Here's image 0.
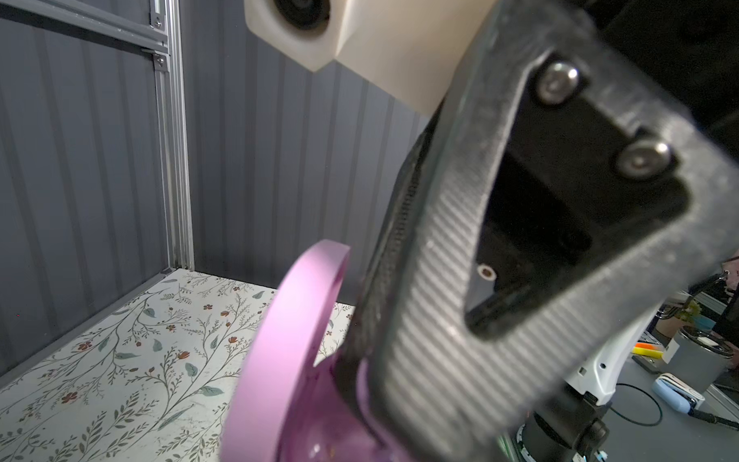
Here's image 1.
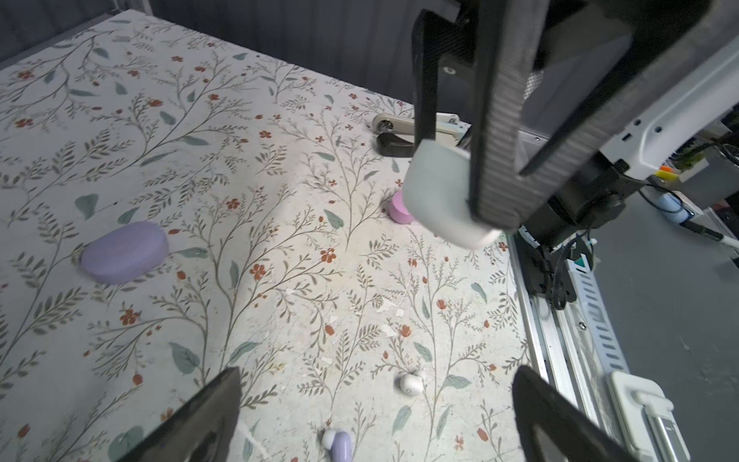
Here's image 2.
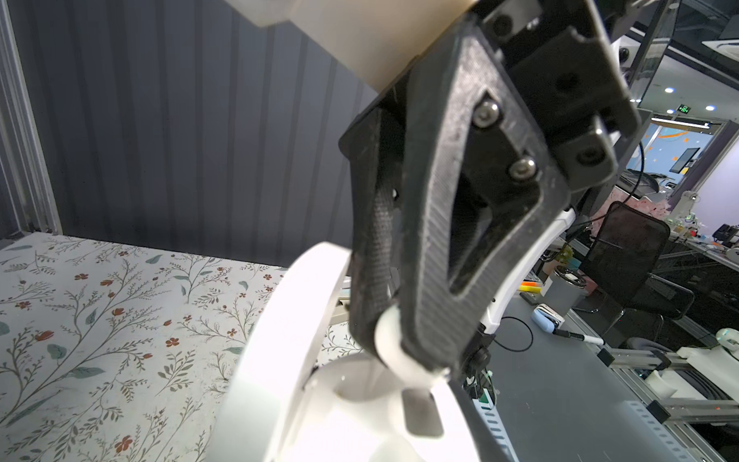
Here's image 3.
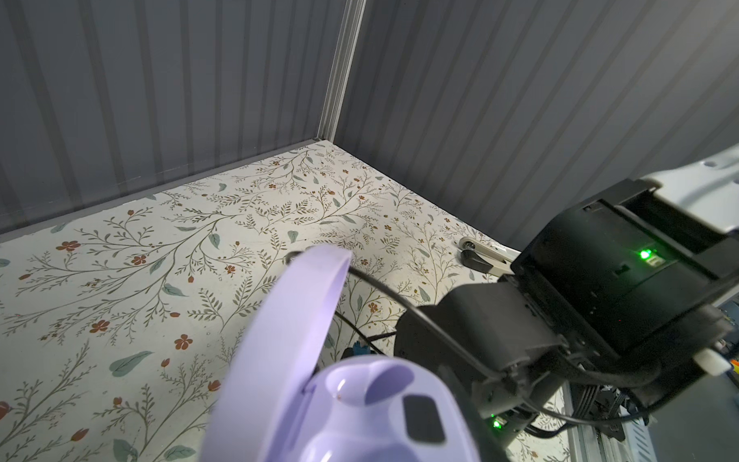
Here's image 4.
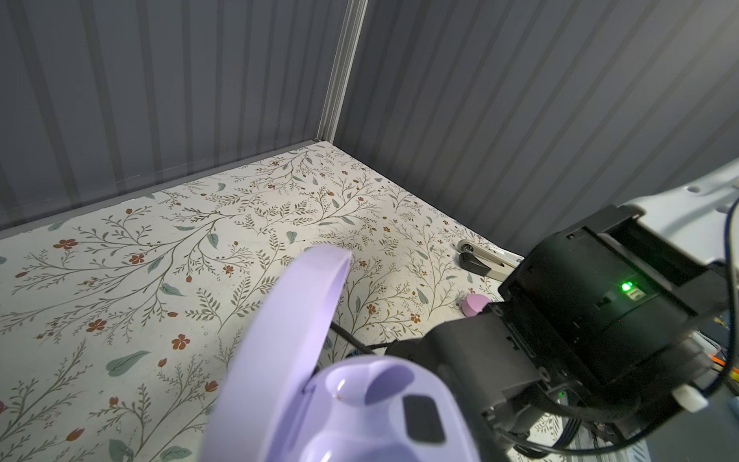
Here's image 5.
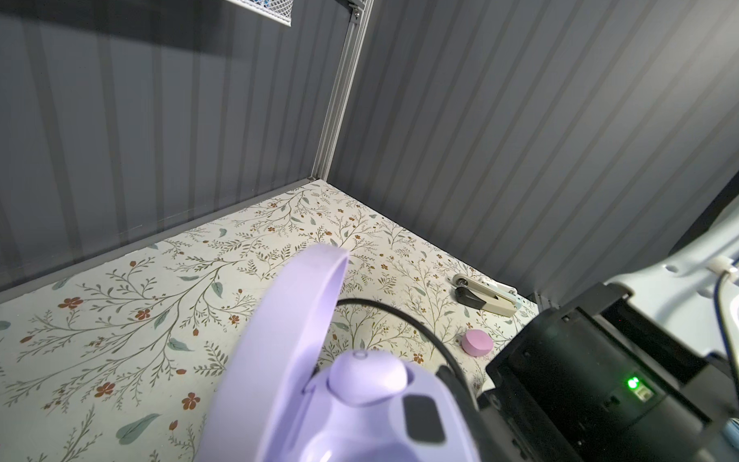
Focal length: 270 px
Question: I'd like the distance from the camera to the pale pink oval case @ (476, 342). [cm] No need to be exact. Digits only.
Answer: 50

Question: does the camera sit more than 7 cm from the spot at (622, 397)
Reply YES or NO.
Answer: YES

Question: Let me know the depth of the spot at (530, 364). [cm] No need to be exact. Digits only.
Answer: 15

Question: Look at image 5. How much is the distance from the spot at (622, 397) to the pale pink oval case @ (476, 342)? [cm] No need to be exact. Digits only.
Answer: 40

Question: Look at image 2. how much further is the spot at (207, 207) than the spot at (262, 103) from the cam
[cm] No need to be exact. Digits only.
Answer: 8

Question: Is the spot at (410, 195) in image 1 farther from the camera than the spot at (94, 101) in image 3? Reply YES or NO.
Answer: NO

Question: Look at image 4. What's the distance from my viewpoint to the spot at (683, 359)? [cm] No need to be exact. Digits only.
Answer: 12

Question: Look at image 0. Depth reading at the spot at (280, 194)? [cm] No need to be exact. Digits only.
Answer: 64

